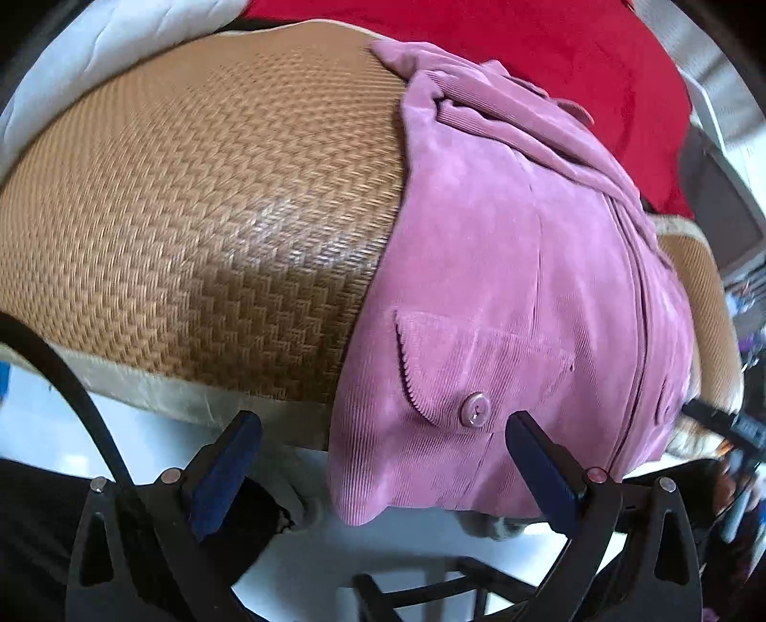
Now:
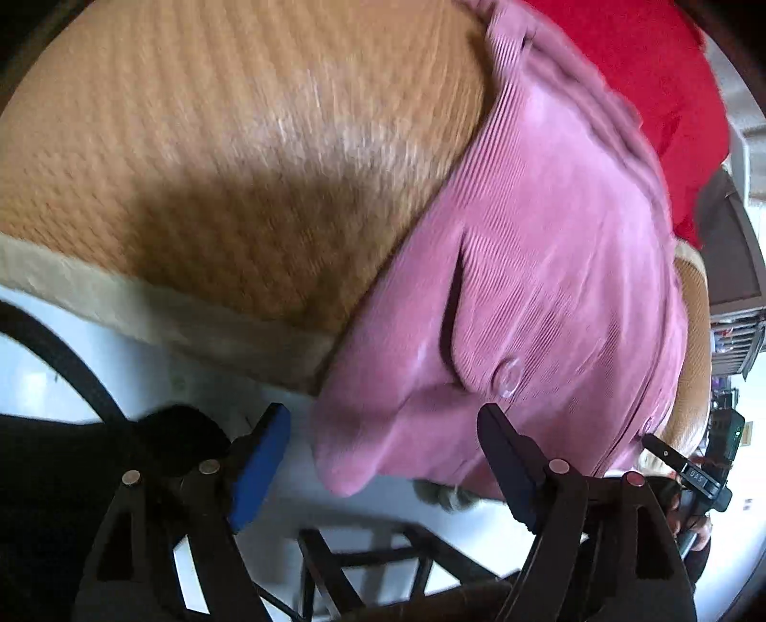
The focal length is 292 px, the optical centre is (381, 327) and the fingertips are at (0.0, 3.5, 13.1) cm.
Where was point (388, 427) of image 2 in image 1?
[381, 465]
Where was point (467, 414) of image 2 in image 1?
[452, 445]
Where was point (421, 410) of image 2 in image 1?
[409, 447]
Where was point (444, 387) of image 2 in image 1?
[422, 428]
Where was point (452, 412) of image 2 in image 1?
[438, 445]
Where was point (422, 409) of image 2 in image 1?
[410, 447]
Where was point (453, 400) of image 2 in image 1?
[433, 436]
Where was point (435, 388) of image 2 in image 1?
[415, 429]
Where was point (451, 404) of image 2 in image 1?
[433, 439]
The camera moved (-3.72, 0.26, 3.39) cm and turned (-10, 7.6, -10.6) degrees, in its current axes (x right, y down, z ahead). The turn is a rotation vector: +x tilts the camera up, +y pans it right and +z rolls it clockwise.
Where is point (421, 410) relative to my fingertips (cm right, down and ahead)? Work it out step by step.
In image 1: (409, 447)
Lens distortion: small
Without the rotation = (409, 447) rotated by (10, -7.6, 10.6) degrees = (353, 391)
Shift in x = 353 - 421 = -68 px
Pixels from centre = 353 - 381 = -28 px
Depth = (focal length * move right - pixels from centre * move ahead) / shift = (292 * (-3.72) - (-28) * 3.39) / (-68) = (-1086.24 - (-94.92)) / (-68) = -991.32 / (-68) = 14.6 cm
Right of the camera ≈ 2.1 cm
Down from the camera ≈ 4.3 cm
From the fingertips = (right, down, depth) - fingertips = (2.1, 4.3, 14.6) - (0.0, 3.5, 13.1) = (2.1, 0.8, 1.5) cm
Would closing now pinch that exact spot? maybe
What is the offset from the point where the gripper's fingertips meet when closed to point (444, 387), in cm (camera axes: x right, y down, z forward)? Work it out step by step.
In image 1: (422, 428)
Lens distortion: small
Without the rotation = (422, 428) rotated by (10, -7.6, 10.6) degrees = (368, 375)
Shift in x = 368 - 444 = -76 px
Pixels from centre = 368 - 381 = -13 px
Depth = (focal length * move right - pixels from centre * move ahead) / shift = (292 * (-3.72) - (-13) * 3.39) / (-76) = (-1086.24 - (-44.07)) / (-76) = -1042.17 / (-76) = 13.7 cm
Right of the camera = (x - centre x) * depth / focal length = (444 - 381) * 13.7 / 292 = 3.0 cm
Down from the camera = (y - centre y) * depth / focal length = (387 - 327) * 13.7 / 292 = 2.8 cm
From the fingertips = (right, down, depth) - fingertips = (3.0, 2.8, 13.7) - (0.0, 3.5, 13.1) = (3.0, -0.7, 0.6) cm
Would closing now pinch that exact spot? maybe
